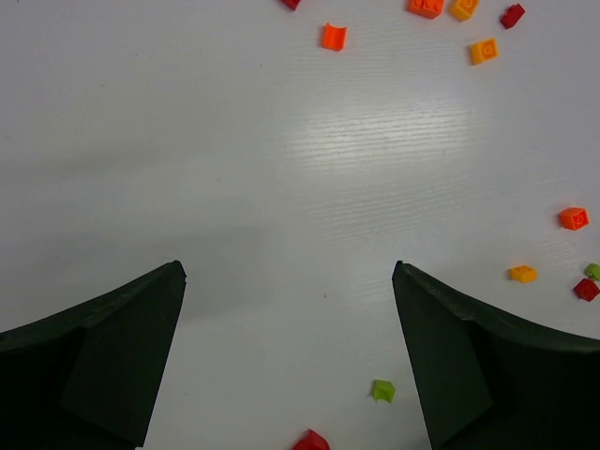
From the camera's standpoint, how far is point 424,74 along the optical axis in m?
0.301

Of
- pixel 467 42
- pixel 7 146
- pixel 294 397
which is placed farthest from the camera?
pixel 294 397

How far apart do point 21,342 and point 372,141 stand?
275 mm

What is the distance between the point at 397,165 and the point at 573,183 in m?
0.179

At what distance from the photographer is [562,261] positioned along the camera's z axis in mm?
357

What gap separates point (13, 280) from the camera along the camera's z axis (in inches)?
10.80

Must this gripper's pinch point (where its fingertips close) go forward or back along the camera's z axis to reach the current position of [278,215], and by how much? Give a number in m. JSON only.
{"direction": "forward", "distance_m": 0.152}

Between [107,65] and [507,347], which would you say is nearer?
[507,347]

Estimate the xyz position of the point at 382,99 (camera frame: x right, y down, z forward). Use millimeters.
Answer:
(65, -103, 299)

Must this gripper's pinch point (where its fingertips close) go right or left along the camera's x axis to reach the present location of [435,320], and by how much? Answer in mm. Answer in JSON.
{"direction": "right", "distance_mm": 44}

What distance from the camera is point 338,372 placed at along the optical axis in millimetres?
337

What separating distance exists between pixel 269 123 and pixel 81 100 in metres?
0.136

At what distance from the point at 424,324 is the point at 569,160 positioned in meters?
0.322

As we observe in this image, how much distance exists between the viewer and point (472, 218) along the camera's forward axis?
0.332 m

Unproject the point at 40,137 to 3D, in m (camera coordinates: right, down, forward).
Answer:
(-0.189, -0.063, 0.261)

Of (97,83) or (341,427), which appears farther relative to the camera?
(341,427)

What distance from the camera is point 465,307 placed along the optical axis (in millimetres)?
94

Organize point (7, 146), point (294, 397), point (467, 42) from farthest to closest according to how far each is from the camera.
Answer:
point (294, 397) → point (467, 42) → point (7, 146)

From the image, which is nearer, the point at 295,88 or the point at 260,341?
the point at 295,88

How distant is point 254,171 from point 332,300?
5.12 inches

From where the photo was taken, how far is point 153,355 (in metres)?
0.119

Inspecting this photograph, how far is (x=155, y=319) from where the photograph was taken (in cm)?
12.1

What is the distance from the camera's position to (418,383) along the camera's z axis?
4.76 inches

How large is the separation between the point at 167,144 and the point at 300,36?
13.1 centimetres

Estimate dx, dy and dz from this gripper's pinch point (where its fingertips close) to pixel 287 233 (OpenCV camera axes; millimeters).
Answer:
(-7, -11, 156)

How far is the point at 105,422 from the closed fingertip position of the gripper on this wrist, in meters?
0.079

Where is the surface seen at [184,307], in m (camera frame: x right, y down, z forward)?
(-0.098, 0.068, 0.301)
